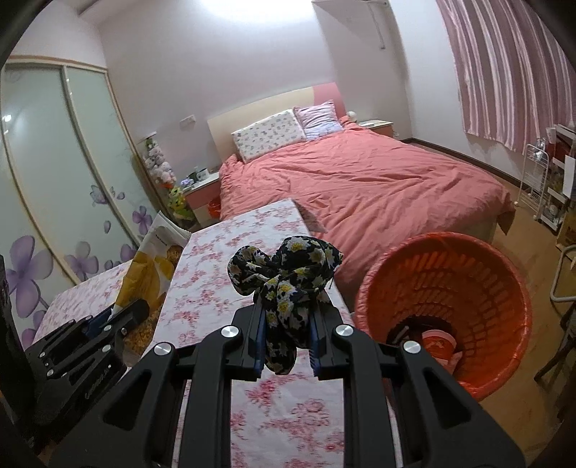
> is the camera less than 0.05 meters away from the black daisy-print cloth at x=288, y=275
Write 1 for yes and 0 for no.
0
> I want to know how far the surface at x=222, y=243 is from the camera. Measure in m. Digits only.
0.47
> What's the depth to the surface at x=194, y=282? Measure in m. Digits only.
0.39
> How far are the surface at x=459, y=138 and the black daisy-print cloth at x=288, y=275 from each other? Measure in m. Digits only.
2.86
> I'd like the distance from the camera to the surface at x=126, y=134. Measure in m. Digits only.
1.73
> From where this photo was taken, how far away is the surface at x=165, y=155? Measure in m. Digits only.
2.04
> is the camera less than 1.2 meters away from the surface at x=259, y=112
Write 1 for yes and 0 for no.
0
